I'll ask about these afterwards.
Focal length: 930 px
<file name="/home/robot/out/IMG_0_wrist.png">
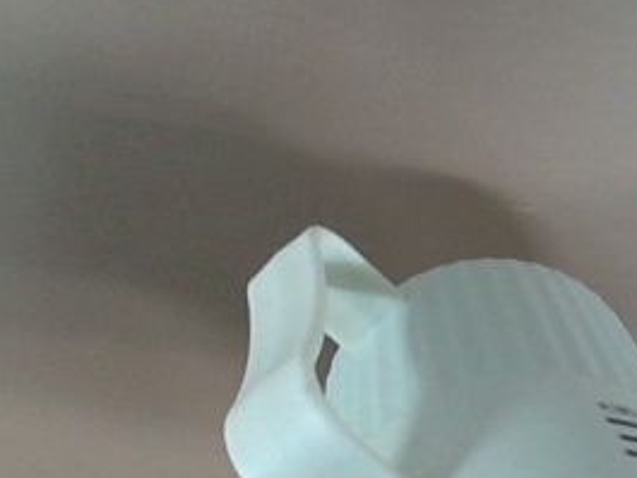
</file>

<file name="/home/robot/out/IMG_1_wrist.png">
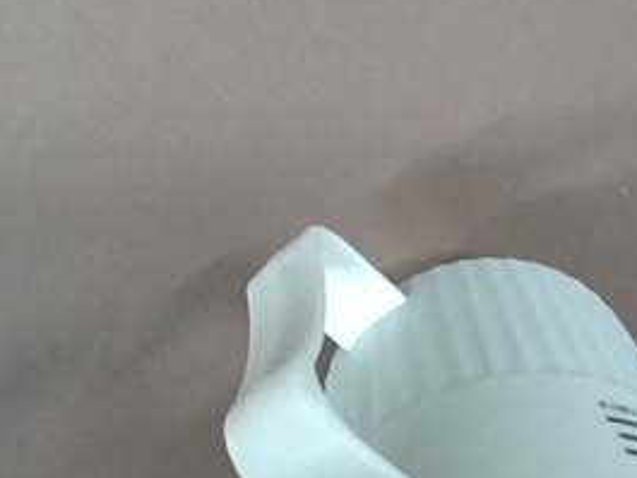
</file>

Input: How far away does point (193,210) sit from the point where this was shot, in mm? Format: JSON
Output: {"answer_mm": 237}
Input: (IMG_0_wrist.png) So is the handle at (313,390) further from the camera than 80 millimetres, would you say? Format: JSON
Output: {"answer": true}
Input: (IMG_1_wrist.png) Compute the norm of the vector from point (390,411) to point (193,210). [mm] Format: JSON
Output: {"answer_mm": 91}
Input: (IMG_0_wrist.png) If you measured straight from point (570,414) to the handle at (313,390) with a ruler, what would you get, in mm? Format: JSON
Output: {"answer_mm": 43}
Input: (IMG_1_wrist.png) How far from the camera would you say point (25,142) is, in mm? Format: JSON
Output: {"answer_mm": 234}
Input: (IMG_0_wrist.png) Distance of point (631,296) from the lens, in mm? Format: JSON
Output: {"answer_mm": 265}
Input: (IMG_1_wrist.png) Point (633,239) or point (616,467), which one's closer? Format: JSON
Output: {"answer": "point (616,467)"}
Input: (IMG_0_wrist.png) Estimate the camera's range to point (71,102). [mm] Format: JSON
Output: {"answer_mm": 284}
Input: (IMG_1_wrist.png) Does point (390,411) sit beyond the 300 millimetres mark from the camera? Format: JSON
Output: {"answer": false}
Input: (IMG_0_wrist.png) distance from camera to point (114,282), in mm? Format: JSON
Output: {"answer_mm": 307}
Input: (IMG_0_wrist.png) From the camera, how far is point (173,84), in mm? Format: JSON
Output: {"answer_mm": 273}
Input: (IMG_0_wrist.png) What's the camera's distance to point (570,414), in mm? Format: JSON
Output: {"answer_mm": 150}
